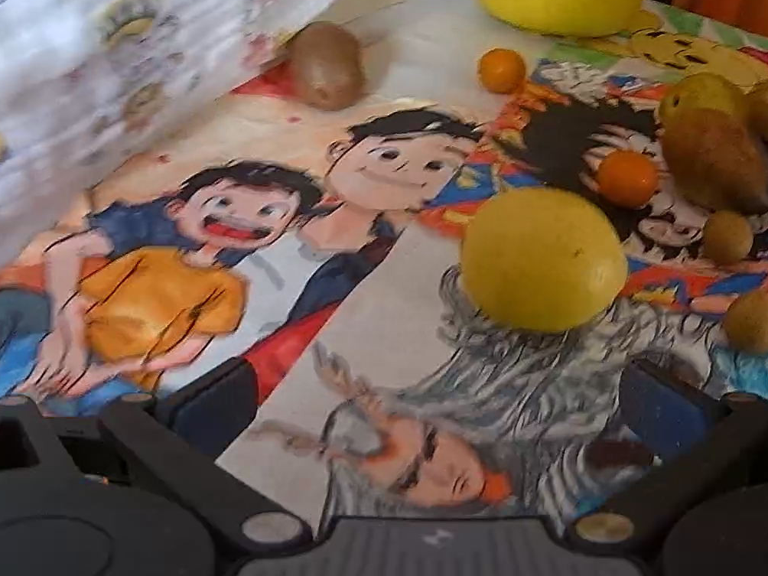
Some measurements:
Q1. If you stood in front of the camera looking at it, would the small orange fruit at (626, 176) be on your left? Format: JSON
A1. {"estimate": "yes"}

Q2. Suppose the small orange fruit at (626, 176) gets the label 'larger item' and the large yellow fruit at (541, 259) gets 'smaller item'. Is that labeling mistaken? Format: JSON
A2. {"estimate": "yes"}

